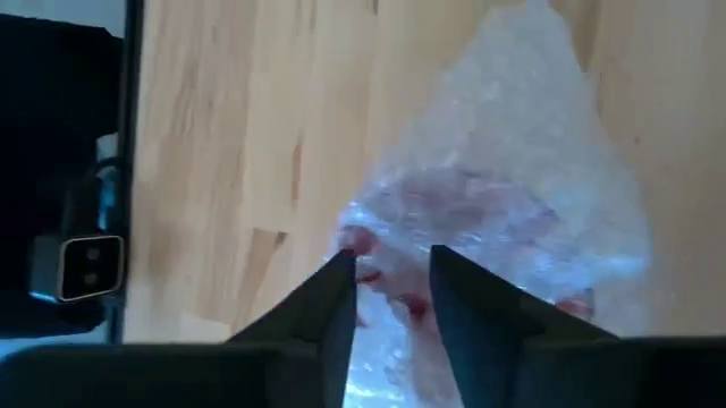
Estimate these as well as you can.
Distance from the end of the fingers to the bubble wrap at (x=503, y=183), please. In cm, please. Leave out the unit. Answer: 14.2
